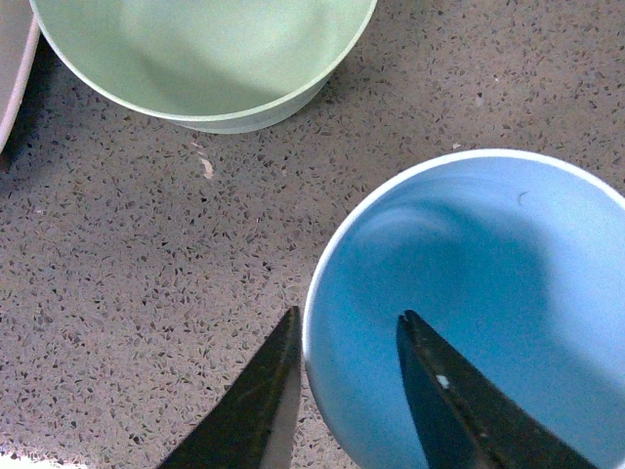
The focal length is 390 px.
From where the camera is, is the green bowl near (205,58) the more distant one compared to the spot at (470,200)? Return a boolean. true
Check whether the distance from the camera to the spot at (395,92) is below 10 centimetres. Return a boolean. false
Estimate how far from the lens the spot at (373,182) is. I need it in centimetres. Around 17.1 centimetres.
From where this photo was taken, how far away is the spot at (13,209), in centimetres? Somewhere near 16.5 centimetres.
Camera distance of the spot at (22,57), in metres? I'd say 0.146 metres.
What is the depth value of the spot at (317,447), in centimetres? Roughly 16.0 centimetres.
